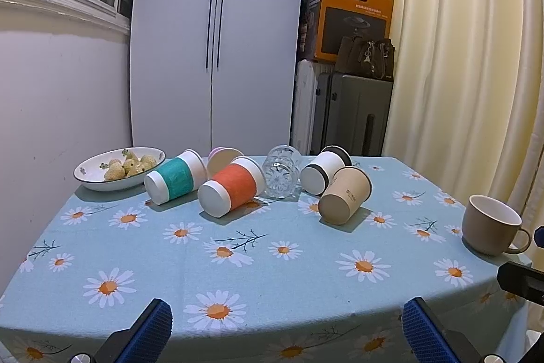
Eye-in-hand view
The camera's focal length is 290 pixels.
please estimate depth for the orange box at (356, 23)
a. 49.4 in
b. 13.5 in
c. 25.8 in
a
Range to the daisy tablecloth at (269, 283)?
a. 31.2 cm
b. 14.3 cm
a
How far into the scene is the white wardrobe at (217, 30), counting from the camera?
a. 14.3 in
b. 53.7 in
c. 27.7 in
b
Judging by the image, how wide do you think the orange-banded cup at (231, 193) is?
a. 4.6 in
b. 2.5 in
b
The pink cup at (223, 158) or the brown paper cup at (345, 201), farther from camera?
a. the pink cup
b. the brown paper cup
a
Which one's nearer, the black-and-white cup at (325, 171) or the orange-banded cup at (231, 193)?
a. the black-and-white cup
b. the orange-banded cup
b
